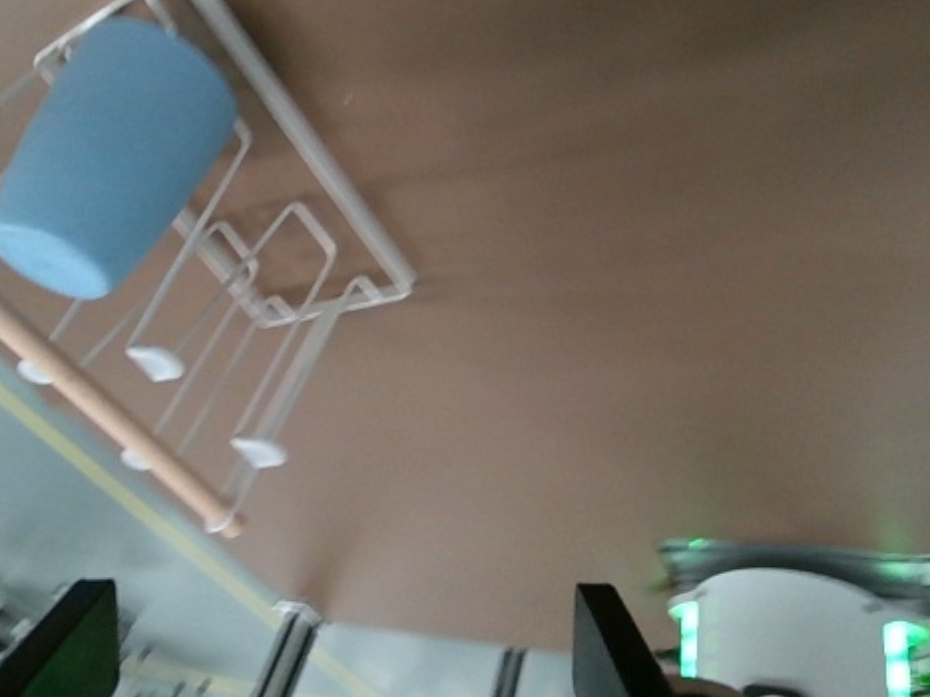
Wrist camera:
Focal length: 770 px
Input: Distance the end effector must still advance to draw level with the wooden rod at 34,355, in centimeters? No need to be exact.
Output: 19
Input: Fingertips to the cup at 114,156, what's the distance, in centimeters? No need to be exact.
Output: 22
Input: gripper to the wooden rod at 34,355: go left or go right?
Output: left
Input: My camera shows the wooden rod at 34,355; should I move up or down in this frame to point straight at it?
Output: up
